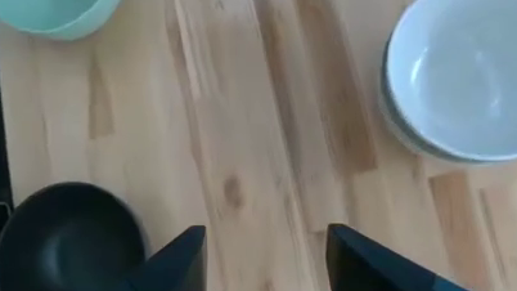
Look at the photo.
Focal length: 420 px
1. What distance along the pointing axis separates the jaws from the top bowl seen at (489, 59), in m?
approx. 0.323 metres
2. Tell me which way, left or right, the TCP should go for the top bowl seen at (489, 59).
right
